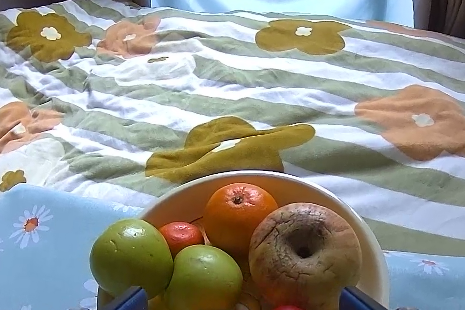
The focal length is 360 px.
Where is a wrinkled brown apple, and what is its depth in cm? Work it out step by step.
Pixel: (303, 248)
Endpoints: (251, 240), (359, 274)
Apparent span = √((359 − 251)² + (274 − 240)²) = 113 px
Physical span ≈ 6.9 cm
Depth = focal length × physical span / apparent span = 360 × 6.9 / 113 = 22.0 cm
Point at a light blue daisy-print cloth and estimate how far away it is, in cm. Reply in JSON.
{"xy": [23, 261], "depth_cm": 29.8}
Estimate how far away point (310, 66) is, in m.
0.818
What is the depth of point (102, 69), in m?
0.947
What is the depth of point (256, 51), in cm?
89.9
